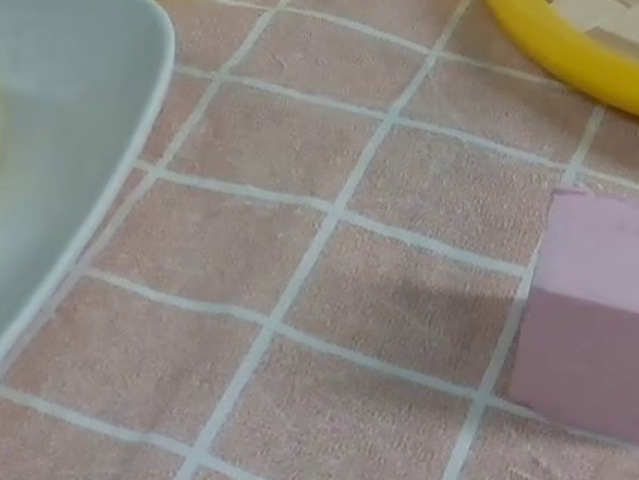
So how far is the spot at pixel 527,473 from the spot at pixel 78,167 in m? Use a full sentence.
The spot at pixel 527,473 and the spot at pixel 78,167 are 0.128 metres apart.
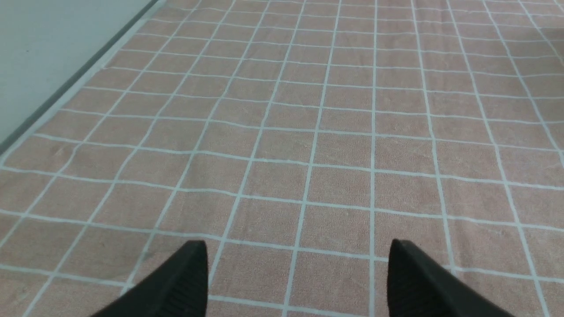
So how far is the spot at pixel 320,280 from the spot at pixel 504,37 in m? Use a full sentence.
The spot at pixel 320,280 and the spot at pixel 504,37 are 0.388 metres apart.
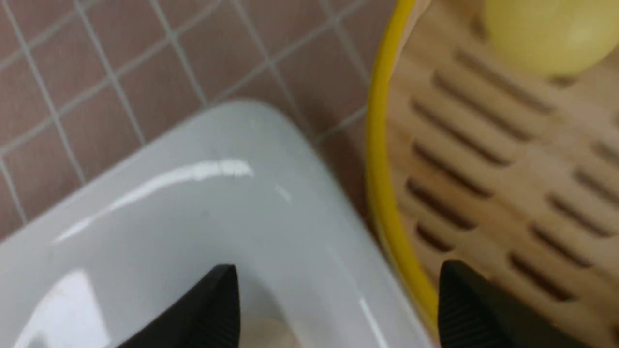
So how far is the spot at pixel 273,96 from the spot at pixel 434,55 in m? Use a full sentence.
The spot at pixel 273,96 and the spot at pixel 434,55 are 0.087 metres apart.
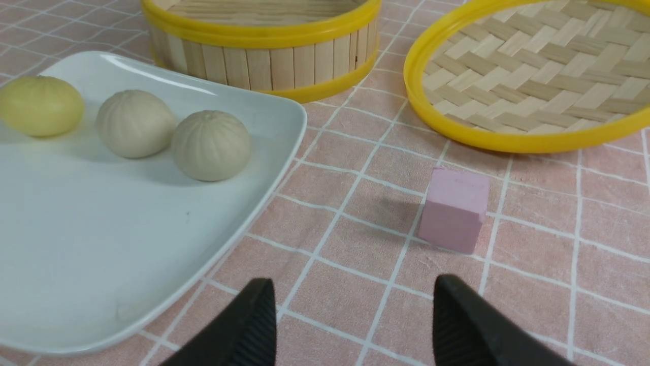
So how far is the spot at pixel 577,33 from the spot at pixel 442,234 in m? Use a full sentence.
The spot at pixel 577,33 and the spot at pixel 442,234 are 0.268 metres apart.
